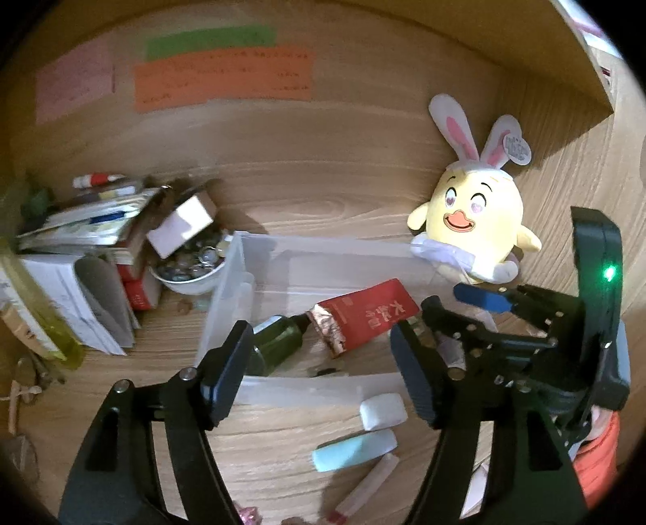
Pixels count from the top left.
**Depth difference? point (309, 305) vs. point (321, 356). In centimetres, please.**
The range offset of point (309, 305) beyond point (321, 356) is 4.9cm.

**How much distance separates the camera from point (314, 450)? In centimetres, please.**
Measured from the camera, point (314, 450) is 16.5cm away.

**Straight-line distance, point (251, 245) to point (309, 305)? In centimetres, please.**
Point (251, 245) and point (309, 305) are 9.7cm apart.

**How far apart are point (314, 450) and point (409, 152) in real space, point to point? In centimetres, please.**
From point (314, 450) to point (409, 152) it is 38.0cm.

**From where this photo was taken, how far away is point (321, 272)? In centimetres, please.**
As far as I can tell, point (321, 272) is 29.8cm from the camera.

**Compute the depth difference, point (409, 152) minus point (497, 335). In centimetres, please.**
The front-to-back separation from point (497, 335) back to point (409, 152) is 19.8cm.

